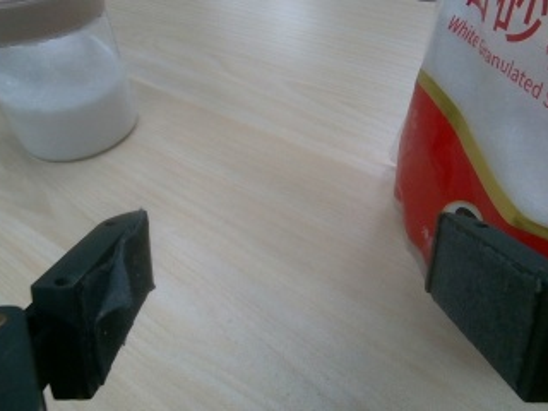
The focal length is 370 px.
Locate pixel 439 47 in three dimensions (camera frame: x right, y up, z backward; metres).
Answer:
(0.066, 0.064, -0.153)

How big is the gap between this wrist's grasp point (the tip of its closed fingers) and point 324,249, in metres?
0.073

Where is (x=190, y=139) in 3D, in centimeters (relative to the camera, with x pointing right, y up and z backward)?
(-5.5, 4.4, -24.3)

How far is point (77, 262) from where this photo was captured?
0.069m

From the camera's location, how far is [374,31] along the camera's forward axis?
0.351 m

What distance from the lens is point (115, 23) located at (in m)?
0.386

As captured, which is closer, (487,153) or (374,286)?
(487,153)

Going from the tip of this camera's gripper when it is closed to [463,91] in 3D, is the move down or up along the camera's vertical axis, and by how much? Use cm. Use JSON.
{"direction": "up", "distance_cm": 4.9}

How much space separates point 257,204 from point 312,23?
0.249 m

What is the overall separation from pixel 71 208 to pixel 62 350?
0.162 meters

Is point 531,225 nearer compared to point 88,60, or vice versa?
point 531,225

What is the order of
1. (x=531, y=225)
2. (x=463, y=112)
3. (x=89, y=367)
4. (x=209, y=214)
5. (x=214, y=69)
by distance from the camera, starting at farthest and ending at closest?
(x=214, y=69), (x=209, y=214), (x=463, y=112), (x=531, y=225), (x=89, y=367)

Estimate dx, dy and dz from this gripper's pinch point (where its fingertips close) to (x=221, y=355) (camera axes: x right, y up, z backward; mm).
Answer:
(-24, -53, -33)

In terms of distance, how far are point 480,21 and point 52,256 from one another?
20.8 centimetres

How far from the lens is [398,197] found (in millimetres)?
189

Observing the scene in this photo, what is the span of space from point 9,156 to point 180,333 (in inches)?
7.12

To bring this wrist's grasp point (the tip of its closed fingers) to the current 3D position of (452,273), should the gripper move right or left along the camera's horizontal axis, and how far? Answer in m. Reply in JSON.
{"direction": "right", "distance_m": 0.039}

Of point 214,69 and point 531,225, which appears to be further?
point 214,69

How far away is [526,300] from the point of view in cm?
7.0

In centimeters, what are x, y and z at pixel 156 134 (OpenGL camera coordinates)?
(-8.0, 4.8, -24.8)

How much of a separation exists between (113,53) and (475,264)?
0.222 meters

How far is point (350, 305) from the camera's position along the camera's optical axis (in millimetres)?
160

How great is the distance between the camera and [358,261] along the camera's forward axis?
0.176 metres

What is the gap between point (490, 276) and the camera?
7.8cm

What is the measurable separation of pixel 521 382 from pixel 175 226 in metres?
0.156

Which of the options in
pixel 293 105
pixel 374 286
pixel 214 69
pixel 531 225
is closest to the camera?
pixel 531 225

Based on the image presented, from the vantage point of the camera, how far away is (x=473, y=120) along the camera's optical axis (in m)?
0.136
